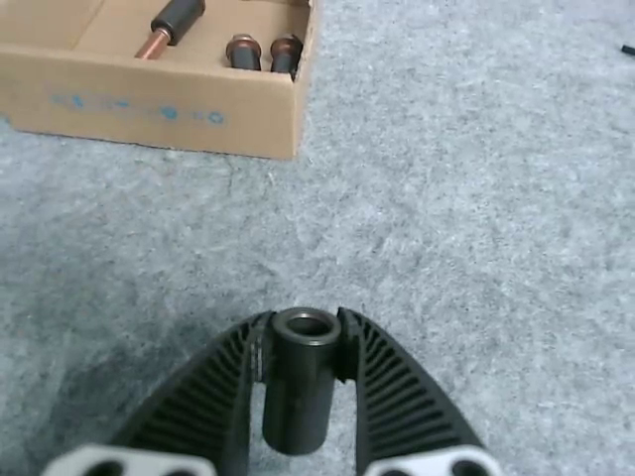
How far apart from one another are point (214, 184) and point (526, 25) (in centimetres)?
24.8

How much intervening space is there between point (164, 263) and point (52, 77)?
10.0cm

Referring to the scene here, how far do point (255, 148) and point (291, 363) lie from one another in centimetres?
14.3

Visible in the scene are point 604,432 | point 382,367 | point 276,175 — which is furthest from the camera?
point 276,175

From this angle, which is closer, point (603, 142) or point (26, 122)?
point (26, 122)

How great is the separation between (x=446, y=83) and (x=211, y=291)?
0.191 meters

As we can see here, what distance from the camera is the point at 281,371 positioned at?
0.118 meters

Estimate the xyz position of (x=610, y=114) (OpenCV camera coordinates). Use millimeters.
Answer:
(169, -74, 268)

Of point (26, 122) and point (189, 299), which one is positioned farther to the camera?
point (26, 122)

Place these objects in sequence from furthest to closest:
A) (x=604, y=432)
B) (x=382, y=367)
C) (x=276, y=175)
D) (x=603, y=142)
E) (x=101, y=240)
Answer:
(x=603, y=142) → (x=276, y=175) → (x=101, y=240) → (x=604, y=432) → (x=382, y=367)

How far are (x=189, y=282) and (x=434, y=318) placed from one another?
0.353ft

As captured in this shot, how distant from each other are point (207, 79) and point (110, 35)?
0.450ft

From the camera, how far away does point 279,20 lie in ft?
0.999

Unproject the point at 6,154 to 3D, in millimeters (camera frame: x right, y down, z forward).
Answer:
(-167, -44, 232)

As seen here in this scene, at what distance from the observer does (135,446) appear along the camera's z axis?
76 millimetres

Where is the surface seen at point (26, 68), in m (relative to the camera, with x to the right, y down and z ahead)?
(-0.138, -0.077, 0.203)

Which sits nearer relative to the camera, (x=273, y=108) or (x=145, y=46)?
(x=273, y=108)

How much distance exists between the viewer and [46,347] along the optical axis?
178mm

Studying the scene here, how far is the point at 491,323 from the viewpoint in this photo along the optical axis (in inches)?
7.53

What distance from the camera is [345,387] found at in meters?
0.172

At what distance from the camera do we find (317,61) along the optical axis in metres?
0.284

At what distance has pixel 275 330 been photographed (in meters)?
0.118

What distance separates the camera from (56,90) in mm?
212
